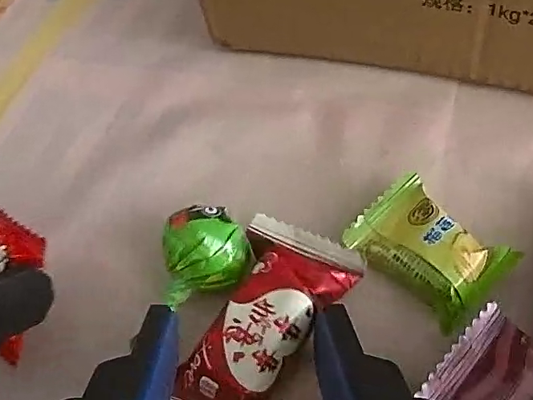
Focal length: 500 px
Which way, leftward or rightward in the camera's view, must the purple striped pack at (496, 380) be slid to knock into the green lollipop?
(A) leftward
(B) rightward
A
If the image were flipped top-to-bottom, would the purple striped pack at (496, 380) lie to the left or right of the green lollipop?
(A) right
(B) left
A
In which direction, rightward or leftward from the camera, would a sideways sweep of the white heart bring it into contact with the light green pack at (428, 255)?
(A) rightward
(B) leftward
A
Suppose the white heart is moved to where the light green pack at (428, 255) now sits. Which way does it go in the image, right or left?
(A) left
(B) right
B
